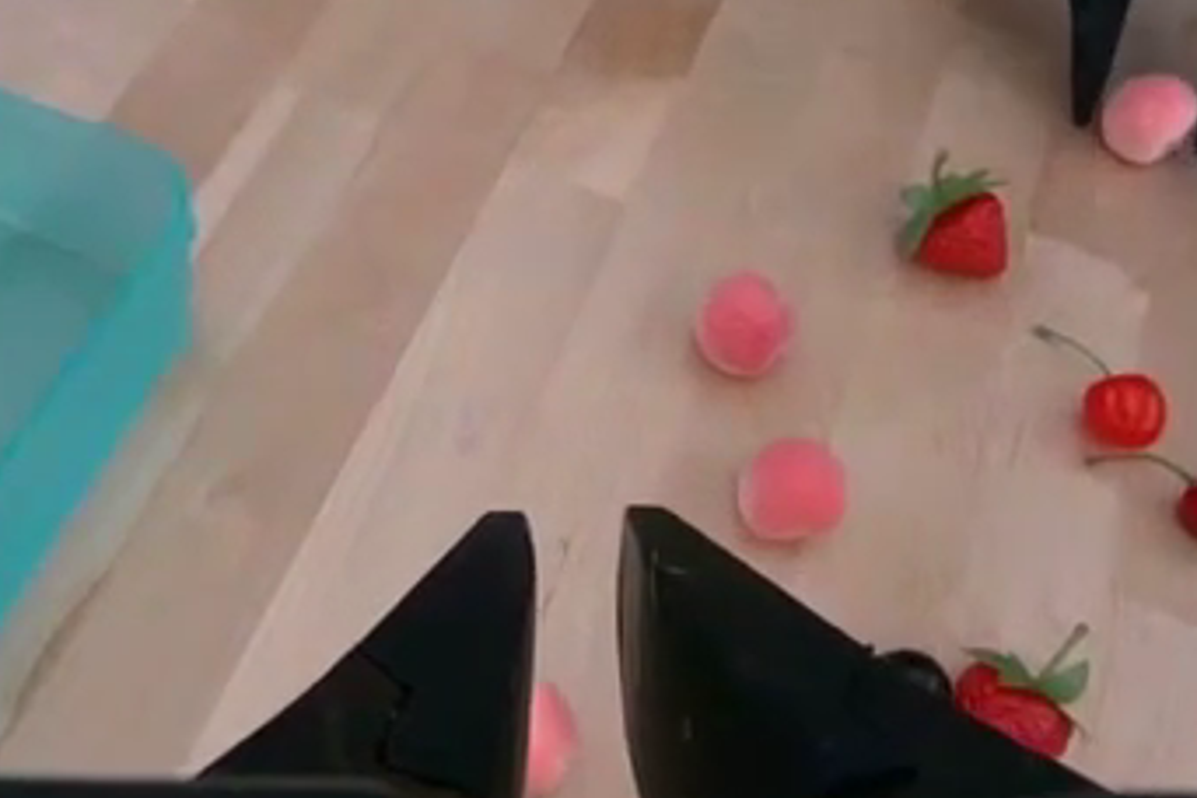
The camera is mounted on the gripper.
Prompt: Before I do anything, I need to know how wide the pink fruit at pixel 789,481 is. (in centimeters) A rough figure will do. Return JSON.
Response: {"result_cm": 3}

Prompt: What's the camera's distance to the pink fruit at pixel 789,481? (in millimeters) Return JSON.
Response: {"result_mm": 343}

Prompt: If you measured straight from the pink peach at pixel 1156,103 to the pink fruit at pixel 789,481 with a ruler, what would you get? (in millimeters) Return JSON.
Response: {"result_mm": 224}

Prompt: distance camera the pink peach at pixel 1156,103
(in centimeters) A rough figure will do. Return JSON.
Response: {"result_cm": 42}

